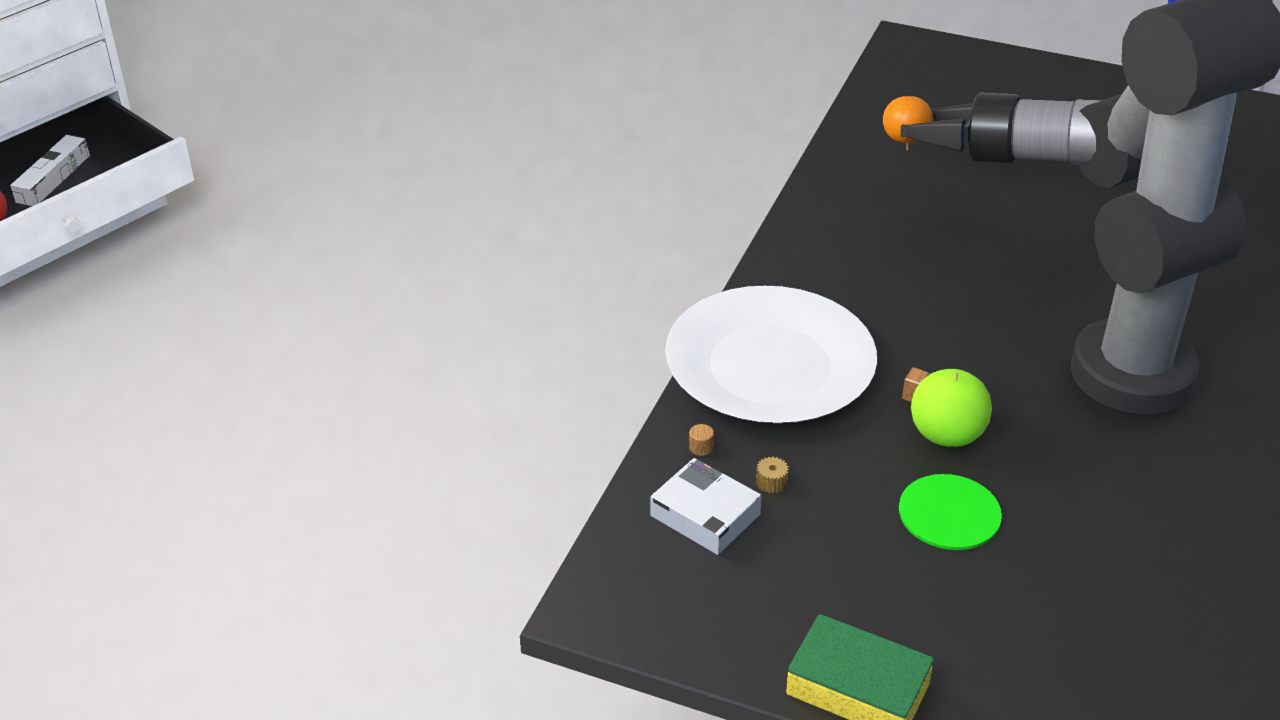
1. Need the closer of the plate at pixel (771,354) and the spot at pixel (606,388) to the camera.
plate at pixel (771,354)
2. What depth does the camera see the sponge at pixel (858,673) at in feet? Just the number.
4.7
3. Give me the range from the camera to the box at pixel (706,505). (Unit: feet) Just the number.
5.2
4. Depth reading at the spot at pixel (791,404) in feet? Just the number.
5.7
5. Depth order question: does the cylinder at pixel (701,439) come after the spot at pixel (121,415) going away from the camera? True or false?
False.
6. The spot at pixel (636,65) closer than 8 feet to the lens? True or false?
False.
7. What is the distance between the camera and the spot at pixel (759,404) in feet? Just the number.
5.7
